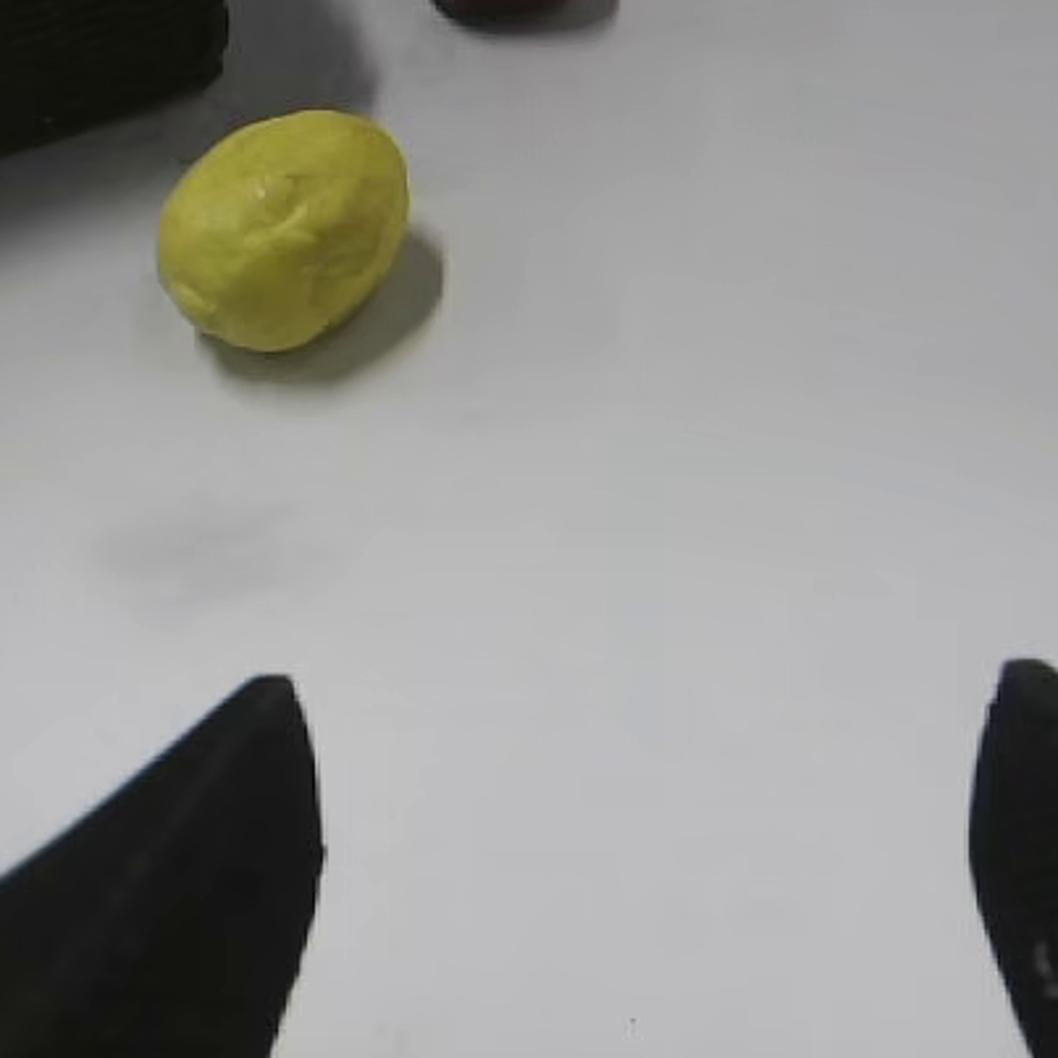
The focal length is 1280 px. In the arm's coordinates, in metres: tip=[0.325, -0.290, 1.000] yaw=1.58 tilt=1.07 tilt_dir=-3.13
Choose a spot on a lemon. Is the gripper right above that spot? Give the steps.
Lemon: at (284, 227)
Going straight down, the gripper lands: below the picture
Gap right in the picture ≈ -0.111 m
Gap up in the picture ≈ 0.262 m
Picture right, in the arm's axes = (cos(yaw), sin(yaw)) = (cos(1.58), sin(1.58)) = (-0.009, 1.000)
Picture up, in the arm's axes = (-sin(yaw), cos(yaw)) = (-1.000, -0.009)
Move = gap right × picture right + gap up × picture up = -0.111 × (-0.009, 1.000) + 0.262 × (-1.000, -0.009) = (-0.261, -0.113) m
Target = tip + move = (0.325, -0.290) + (-0.261, -0.113) = (0.064, -0.403) m
Distance to move = √((-0.261)² + (-0.113)²) = 0.284 m
Lined up (within 0.02 m)? 0.284 ≥ 0.02, so no
